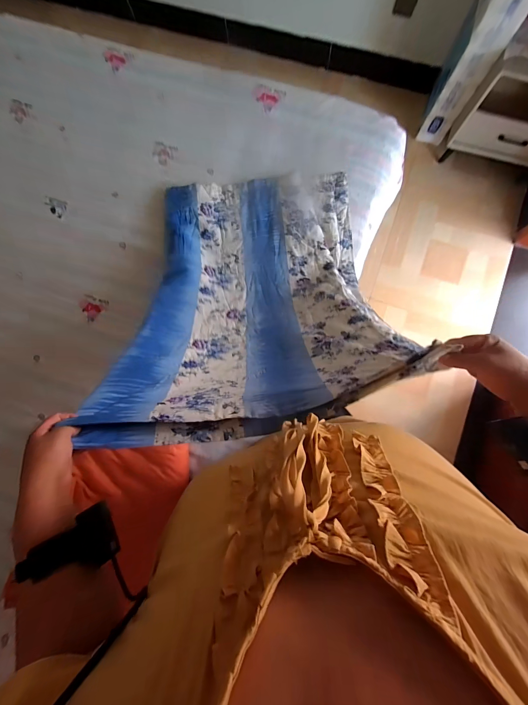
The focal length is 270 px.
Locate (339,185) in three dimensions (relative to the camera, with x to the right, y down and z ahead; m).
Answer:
(0.267, -0.591, 0.964)

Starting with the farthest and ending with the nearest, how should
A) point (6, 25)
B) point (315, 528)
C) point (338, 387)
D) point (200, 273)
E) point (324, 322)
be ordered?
point (6, 25), point (200, 273), point (324, 322), point (338, 387), point (315, 528)

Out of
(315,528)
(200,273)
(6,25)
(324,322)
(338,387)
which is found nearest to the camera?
(315,528)

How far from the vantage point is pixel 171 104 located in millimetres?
1033

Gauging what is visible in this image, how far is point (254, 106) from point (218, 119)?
5.61 inches

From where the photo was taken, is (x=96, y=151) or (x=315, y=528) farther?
(x=96, y=151)

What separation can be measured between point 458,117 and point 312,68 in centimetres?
91.8

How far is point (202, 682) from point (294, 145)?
4.152 ft

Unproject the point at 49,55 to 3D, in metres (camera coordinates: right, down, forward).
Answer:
(-0.827, -1.146, 1.051)

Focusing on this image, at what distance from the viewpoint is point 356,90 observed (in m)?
1.622

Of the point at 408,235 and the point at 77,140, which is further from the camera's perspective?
the point at 408,235

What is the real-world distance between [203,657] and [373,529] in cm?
12.2

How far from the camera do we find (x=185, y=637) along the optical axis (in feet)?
0.520

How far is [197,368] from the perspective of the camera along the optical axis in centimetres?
63.2

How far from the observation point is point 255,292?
908mm

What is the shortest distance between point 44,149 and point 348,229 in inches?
46.86

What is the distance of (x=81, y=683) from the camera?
16.6cm

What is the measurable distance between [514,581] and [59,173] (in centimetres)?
150.5

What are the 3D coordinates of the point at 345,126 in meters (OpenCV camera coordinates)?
(0.292, -0.812, 0.978)

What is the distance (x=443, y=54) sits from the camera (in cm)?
141.2

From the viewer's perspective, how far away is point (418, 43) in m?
1.397

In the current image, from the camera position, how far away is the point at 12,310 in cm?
104.2

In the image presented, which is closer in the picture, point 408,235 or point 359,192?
point 359,192
